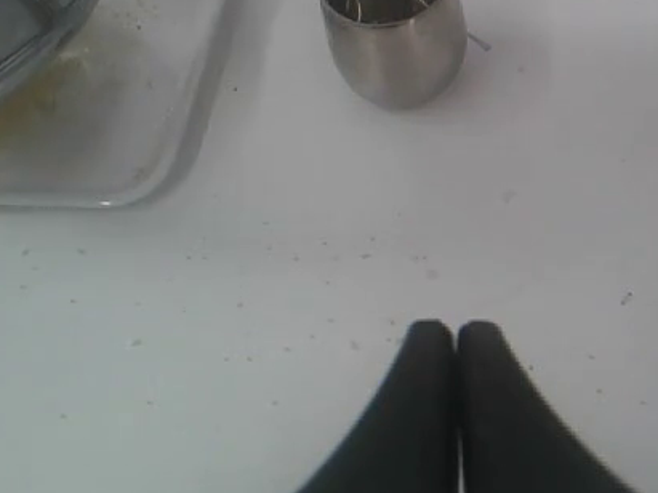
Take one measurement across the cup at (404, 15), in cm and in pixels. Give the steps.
Actual span: about 7.0 cm
Edges: (327, 34), (459, 3)
Span in pixels = sqrt((459 - 327)^2 + (34 - 3)^2) = 136 px
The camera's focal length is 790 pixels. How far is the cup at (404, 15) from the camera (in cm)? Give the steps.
Depth = focal length * actual span / span in pixels = 790 * 7.0 / 136 = 40.7 cm
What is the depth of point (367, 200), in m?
0.42
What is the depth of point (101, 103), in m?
0.47
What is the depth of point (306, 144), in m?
0.44
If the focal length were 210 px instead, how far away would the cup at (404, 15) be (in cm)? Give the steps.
Depth = focal length * actual span / span in pixels = 210 * 7.0 / 136 = 10.8 cm
